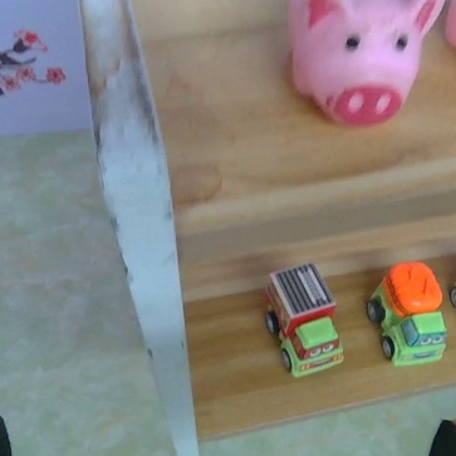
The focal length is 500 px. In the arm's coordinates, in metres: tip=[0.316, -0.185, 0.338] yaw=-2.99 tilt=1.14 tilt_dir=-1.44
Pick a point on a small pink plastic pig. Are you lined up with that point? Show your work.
Small pink plastic pig: pixel (357, 28)
Spot straight below the gripper: below the picture
Offset right in the picture ≈ 0.027 m
Offset up in the picture ≈ 0.073 m
Picture right, in the arm's axes = (cos(yaw), sin(yaw)) = (cos(-2.99), sin(-2.99)) = (-0.989, -0.151)
Picture up, in the arm's axes = (-sin(yaw), cos(yaw)) = (0.151, -0.989)
Move = offset right * picture right + offset up * picture up = 0.027 * (-0.989, -0.151) + 0.073 * (0.151, -0.989) = (-0.016, -0.076) m
Goal = tip + move = (0.316, -0.185) + (-0.016, -0.076) = (0.300, -0.261) m
Length of the move = sqrt((-0.016)^2 + (-0.076)^2) = 0.078 m
Lined up (within 0.02 m)? 0.078 >= 0.02, so no
